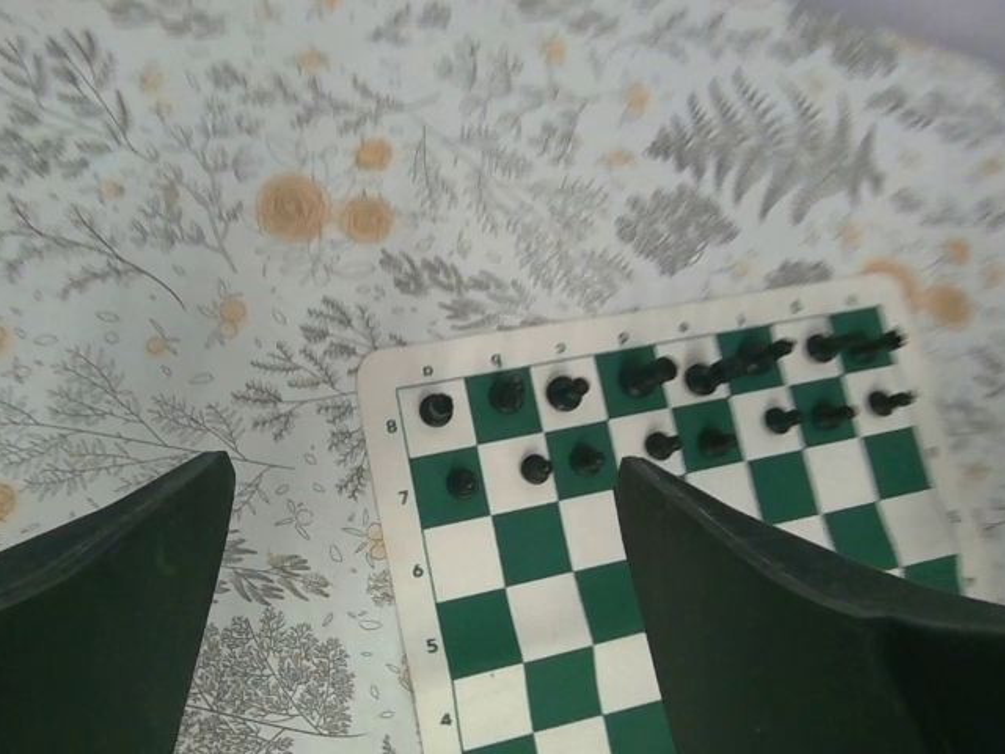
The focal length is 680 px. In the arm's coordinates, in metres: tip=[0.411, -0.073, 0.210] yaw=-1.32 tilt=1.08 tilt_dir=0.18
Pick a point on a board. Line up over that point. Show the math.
Board: at (533, 671)
Going straight down, the gripper lands at: (374, 498)
Offset right in the image: about 0.081 m
Offset up in the image: about -0.085 m
Image right, in the arm's axes = (cos(yaw), sin(yaw)) = (cos(-1.32), sin(-1.32)) = (0.248, -0.969)
Image up, in the arm's axes = (-sin(yaw), cos(yaw)) = (0.969, 0.248)
Move = offset right * image right + offset up * image up = 0.081 * (0.248, -0.969) + (-0.085) * (0.969, 0.248) = (-0.062, -0.100) m
Target = tip + move = (0.411, -0.073) + (-0.062, -0.100) = (0.349, -0.173) m
Length of the move = sqrt((-0.062)^2 + (-0.100)^2) = 0.118 m
Lined up before the move (within 0.02 m)? 0.118 >= 0.02, so no
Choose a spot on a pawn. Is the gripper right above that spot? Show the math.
Pawn: at (833, 415)
Going straight down, the gripper lands at: (374, 498)
Offset right in the image: about 0.256 m
Offset up in the image: about 0.049 m
Image right, in the arm's axes = (cos(yaw), sin(yaw)) = (cos(-1.32), sin(-1.32)) = (0.248, -0.969)
Image up, in the arm's axes = (-sin(yaw), cos(yaw)) = (0.969, 0.248)
Move = offset right * image right + offset up * image up = 0.256 * (0.248, -0.969) + 0.049 * (0.969, 0.248) = (0.111, -0.236) m
Target = tip + move = (0.411, -0.073) + (0.111, -0.236) = (0.522, -0.309) m
Length of the move = sqrt(0.111^2 + (-0.236)^2) = 0.261 m
Lined up (within 0.02 m)? 0.261 >= 0.02, so no
